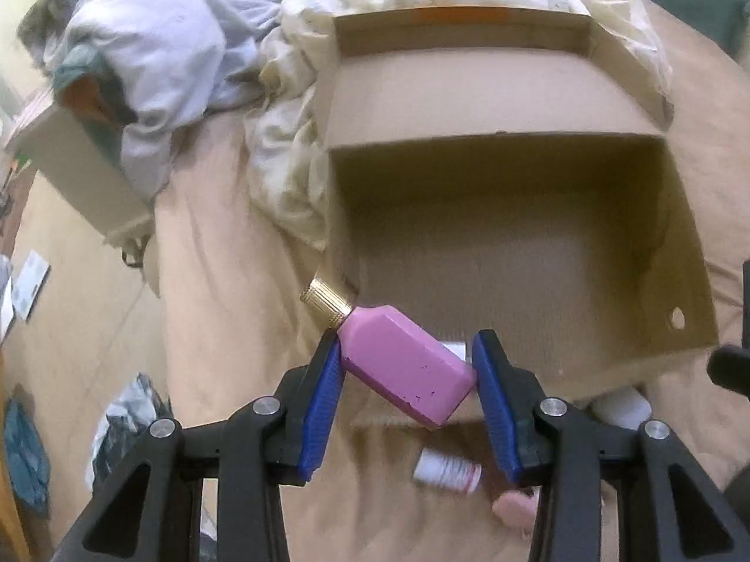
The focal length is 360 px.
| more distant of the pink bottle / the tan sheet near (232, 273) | The tan sheet |
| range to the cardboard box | 33 cm |
